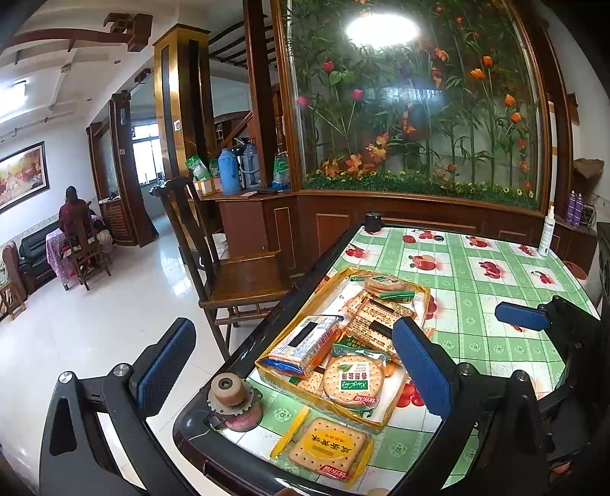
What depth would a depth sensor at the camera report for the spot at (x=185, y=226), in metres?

0.94 metres

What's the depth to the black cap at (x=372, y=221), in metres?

0.74 metres

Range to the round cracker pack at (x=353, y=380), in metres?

0.24 metres

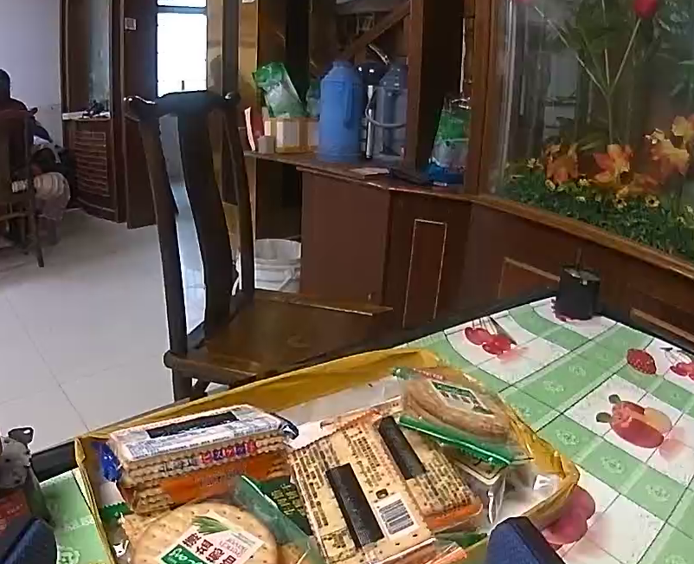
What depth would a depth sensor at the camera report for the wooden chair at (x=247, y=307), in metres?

1.26 metres

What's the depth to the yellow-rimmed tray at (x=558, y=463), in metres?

0.33 metres

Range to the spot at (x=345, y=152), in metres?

1.80 metres

